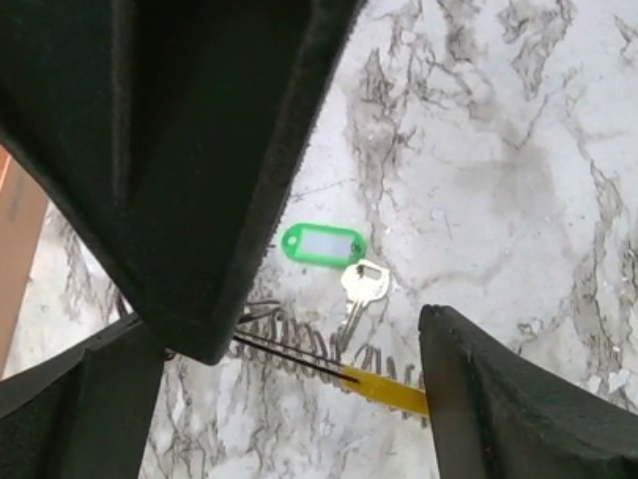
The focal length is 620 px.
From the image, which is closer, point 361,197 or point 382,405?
point 382,405

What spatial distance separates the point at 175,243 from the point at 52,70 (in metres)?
0.031

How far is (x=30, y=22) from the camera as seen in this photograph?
0.079m

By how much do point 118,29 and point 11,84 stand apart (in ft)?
0.083

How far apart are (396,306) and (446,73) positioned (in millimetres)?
146

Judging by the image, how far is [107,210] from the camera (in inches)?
3.84

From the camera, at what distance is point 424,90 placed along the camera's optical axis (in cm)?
37.1

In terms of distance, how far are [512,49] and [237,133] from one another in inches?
12.90

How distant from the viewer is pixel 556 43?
1.191 ft

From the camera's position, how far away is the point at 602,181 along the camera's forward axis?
1.081 ft

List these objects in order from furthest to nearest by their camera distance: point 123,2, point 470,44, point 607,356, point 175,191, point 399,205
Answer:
point 470,44 > point 399,205 > point 607,356 > point 175,191 > point 123,2

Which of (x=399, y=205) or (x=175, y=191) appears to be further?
(x=399, y=205)

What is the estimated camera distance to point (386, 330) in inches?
12.89

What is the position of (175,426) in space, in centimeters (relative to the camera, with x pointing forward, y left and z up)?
(33.5, 7.8, -10.1)

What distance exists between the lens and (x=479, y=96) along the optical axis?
362 mm

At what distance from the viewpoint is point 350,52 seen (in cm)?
39.1

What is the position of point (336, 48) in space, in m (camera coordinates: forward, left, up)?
(0.063, -0.002, 0.019)

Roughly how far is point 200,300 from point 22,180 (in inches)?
12.67

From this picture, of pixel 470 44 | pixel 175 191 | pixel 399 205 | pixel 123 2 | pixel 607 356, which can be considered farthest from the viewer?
pixel 470 44

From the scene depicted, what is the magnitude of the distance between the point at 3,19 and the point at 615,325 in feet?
0.988

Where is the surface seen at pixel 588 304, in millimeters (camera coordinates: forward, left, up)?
(310, -136, -33)

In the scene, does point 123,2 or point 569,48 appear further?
point 569,48

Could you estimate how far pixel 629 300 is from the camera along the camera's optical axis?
30.6 cm
